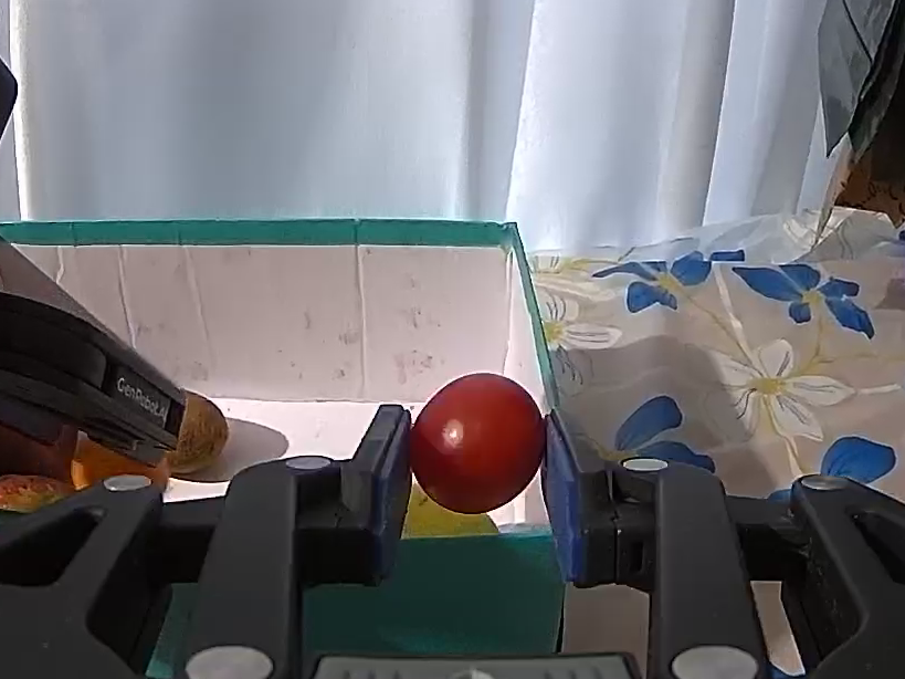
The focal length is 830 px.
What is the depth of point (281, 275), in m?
0.404
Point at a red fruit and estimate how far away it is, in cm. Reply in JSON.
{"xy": [477, 430], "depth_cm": 12.8}
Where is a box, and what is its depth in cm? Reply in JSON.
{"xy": [294, 325], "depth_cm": 41.6}
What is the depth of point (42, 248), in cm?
39.0
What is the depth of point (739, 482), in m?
0.380
